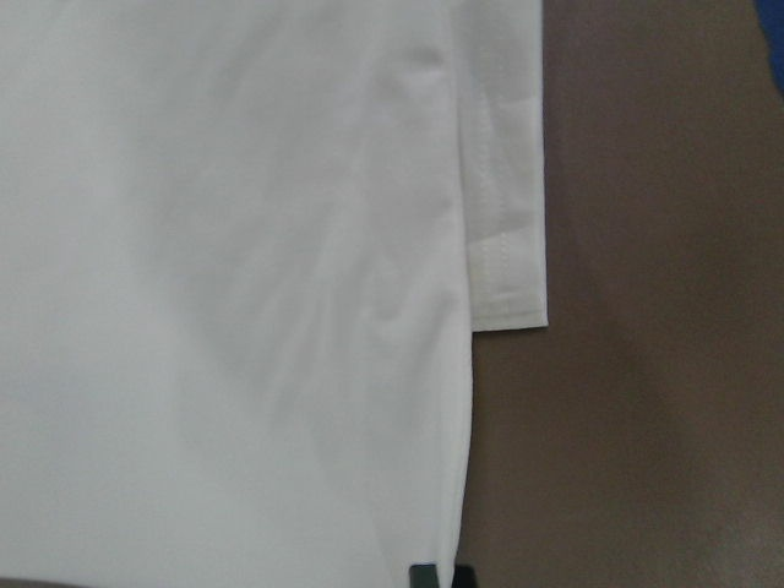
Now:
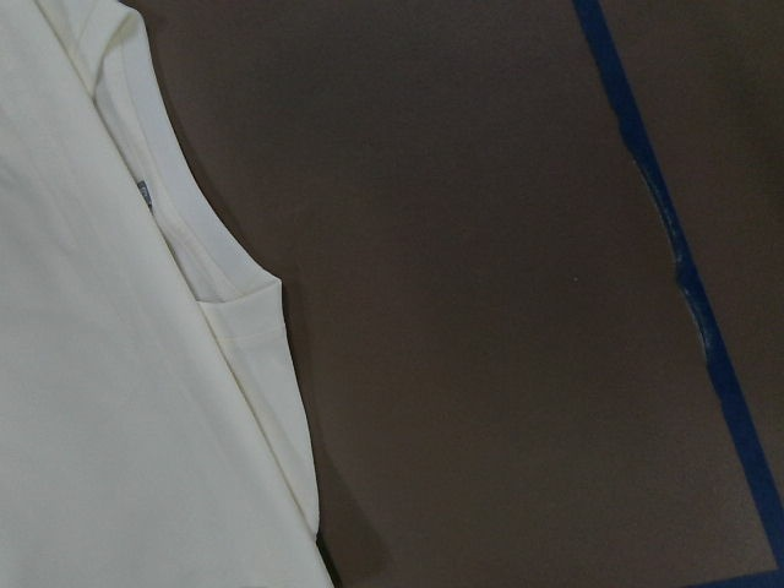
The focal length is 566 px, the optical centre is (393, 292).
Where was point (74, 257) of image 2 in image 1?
out of view
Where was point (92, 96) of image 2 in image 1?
out of view
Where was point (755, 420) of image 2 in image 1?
out of view
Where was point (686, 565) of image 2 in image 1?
out of view
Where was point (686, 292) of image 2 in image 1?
out of view
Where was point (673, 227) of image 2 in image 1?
out of view
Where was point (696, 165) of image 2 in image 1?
out of view
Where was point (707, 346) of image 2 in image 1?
out of view
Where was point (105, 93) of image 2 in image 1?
out of view
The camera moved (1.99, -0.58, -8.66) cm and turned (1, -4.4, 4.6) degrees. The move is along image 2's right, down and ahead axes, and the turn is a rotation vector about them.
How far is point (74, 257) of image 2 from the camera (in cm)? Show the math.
Match in image 1: out of view, so can't triangulate
Depth by eye ~ 32.5 cm
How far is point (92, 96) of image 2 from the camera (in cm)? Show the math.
Match in image 1: out of view, so can't triangulate
Depth by eye ~ 31.5 cm
